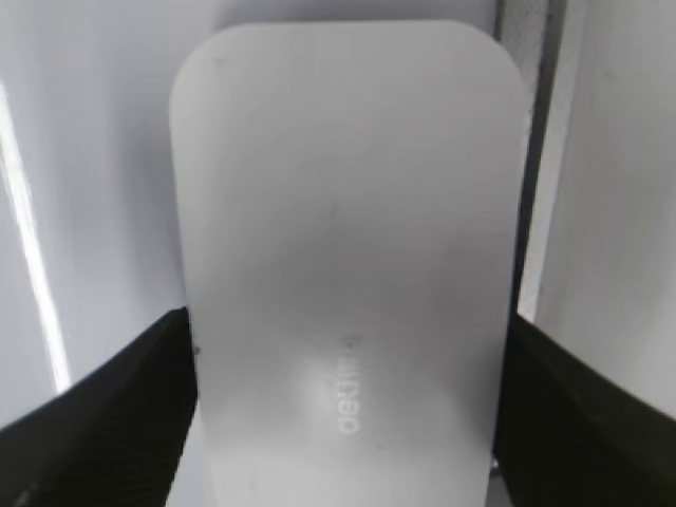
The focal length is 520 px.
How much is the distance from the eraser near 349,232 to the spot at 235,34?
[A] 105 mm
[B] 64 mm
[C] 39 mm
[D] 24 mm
[C]

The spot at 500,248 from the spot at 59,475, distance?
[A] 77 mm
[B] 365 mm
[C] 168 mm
[A]

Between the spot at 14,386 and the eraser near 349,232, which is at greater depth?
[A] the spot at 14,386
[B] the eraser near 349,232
[A]

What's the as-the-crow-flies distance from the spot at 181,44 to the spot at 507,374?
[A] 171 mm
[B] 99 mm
[B]

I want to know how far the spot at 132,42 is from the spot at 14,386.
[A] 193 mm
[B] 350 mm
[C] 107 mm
[C]

